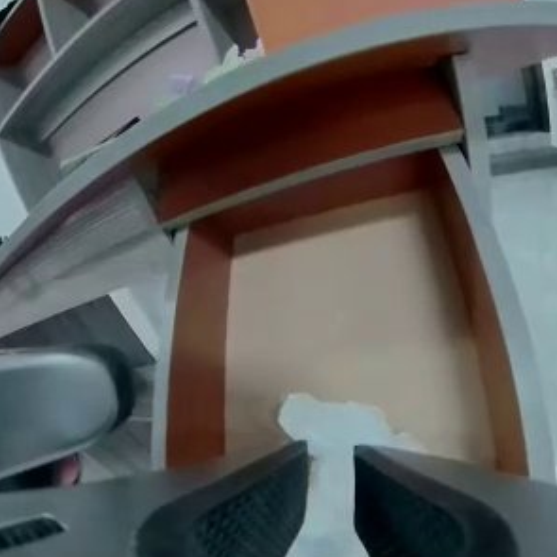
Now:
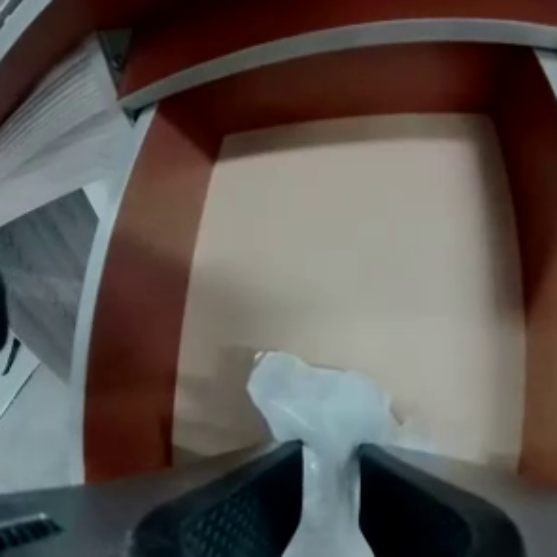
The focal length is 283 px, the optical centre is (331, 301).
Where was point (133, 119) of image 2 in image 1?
[170, 236]
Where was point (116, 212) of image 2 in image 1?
[174, 309]
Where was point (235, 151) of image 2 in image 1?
[245, 248]
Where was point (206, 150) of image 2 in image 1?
[225, 249]
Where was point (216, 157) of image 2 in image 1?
[232, 254]
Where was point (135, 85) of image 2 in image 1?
[170, 214]
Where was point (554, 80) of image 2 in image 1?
[453, 172]
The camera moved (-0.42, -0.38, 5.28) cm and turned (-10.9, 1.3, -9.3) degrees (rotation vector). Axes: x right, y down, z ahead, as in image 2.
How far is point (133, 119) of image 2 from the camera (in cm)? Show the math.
Same point in image 1: (170, 236)
Lens distortion: too large to triangulate
Depth by eye ≈ 12.1 cm
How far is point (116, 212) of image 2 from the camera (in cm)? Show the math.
Same point in image 1: (174, 309)
Lens distortion: too large to triangulate
Depth by eye ≈ 10.6 cm
